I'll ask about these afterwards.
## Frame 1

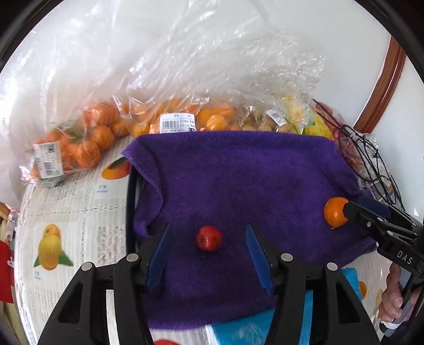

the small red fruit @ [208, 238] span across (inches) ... 1.0
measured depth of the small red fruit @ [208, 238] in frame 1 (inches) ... 5.6
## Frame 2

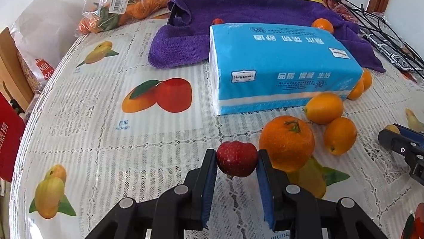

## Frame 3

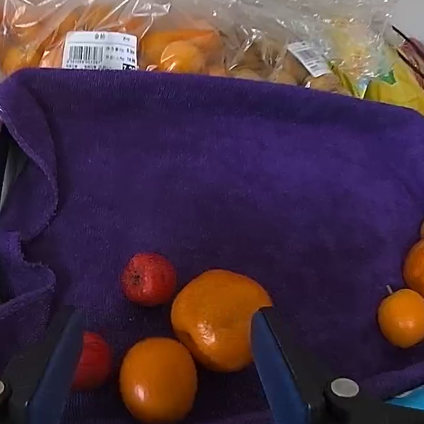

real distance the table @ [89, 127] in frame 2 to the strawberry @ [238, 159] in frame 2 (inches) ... 6.8
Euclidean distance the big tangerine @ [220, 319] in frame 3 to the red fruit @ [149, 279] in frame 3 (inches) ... 1.5
